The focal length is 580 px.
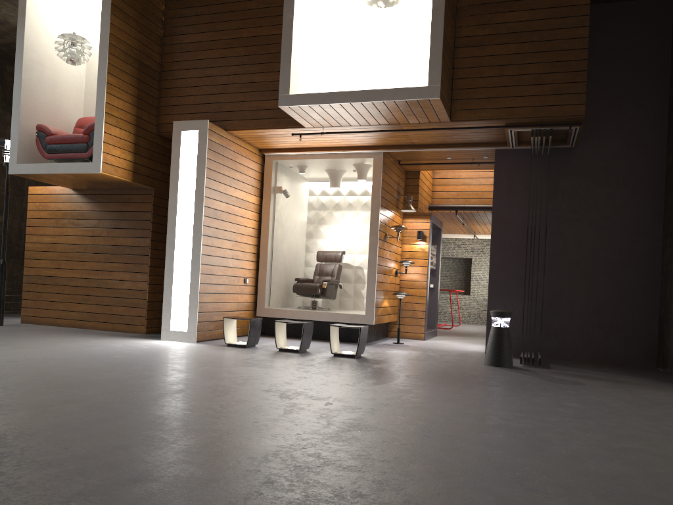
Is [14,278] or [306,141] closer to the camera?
[306,141]

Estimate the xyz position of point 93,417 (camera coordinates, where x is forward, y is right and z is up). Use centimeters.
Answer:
(347, -145, -81)

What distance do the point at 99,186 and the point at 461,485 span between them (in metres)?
7.97

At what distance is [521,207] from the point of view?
8.51 metres

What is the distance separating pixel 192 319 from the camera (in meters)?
8.02

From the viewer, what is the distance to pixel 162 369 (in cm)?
546

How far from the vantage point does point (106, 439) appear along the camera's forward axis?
119 inches

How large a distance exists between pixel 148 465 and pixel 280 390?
210 cm

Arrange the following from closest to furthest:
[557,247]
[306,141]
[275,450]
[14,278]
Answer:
[275,450] < [557,247] < [306,141] < [14,278]

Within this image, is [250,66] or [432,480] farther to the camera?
[250,66]

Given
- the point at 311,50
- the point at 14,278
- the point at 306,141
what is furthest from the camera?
the point at 14,278

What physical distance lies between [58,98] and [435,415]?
25.8 ft

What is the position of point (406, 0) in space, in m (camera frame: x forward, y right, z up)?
(8.50, 1.02, 4.11)

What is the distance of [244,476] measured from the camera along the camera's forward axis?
8.40 ft

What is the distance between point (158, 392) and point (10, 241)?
29.6 feet

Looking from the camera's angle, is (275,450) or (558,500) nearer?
(558,500)

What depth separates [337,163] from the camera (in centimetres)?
963

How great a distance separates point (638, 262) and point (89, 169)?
7.58m

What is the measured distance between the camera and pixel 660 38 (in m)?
7.99

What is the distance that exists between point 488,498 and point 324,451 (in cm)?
91

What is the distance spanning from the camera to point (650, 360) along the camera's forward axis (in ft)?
26.0

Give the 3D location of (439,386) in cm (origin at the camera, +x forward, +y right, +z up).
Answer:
(532, 94, -96)

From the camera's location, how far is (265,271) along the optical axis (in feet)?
31.6
